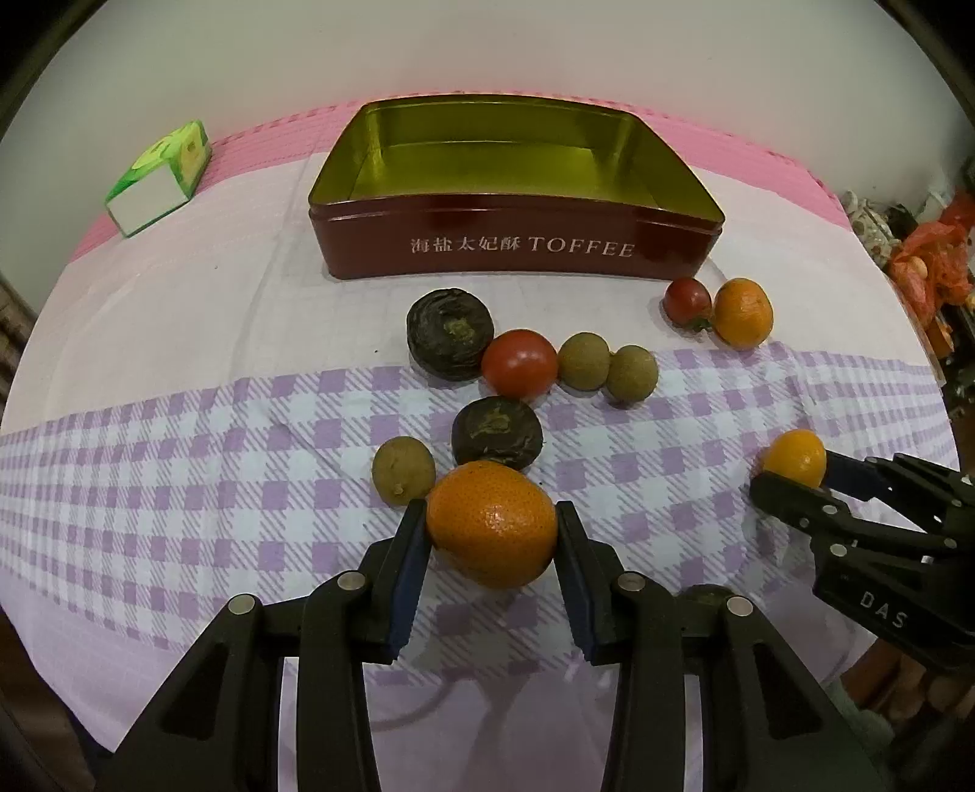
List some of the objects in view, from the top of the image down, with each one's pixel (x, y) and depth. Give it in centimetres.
1. brown metal tin box: [456, 183]; 23.6 cm
2. red tomato: [687, 303]; 17.4 cm
3. dark dried mushroom: [450, 331]; 15.0 cm
4. olive green round fruit: [584, 359]; 15.3 cm
5. red tomato: [520, 364]; 14.4 cm
6. olive green round fruit: [633, 375]; 15.1 cm
7. dark dried mushroom: [506, 431]; 13.5 cm
8. olive green round fruit: [403, 469]; 13.2 cm

